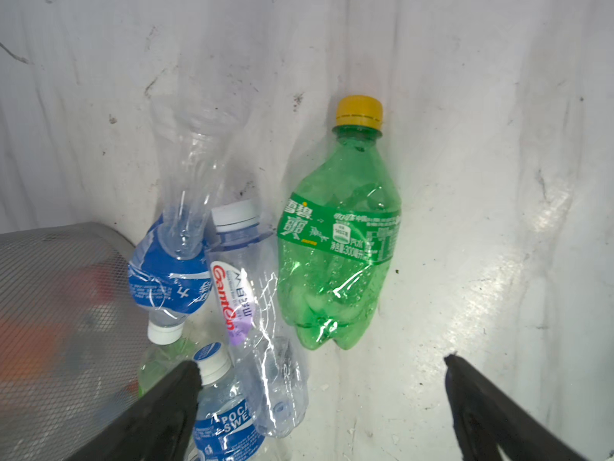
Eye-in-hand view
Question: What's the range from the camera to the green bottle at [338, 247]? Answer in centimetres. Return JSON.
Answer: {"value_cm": 16.2}

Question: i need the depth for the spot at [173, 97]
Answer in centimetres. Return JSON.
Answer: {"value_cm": 23.3}

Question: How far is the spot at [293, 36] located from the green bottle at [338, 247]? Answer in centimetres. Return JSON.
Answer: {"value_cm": 14.4}

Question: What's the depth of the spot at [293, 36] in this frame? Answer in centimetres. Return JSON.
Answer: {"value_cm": 18.2}

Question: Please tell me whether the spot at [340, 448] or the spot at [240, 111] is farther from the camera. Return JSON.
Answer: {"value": "spot at [340, 448]"}

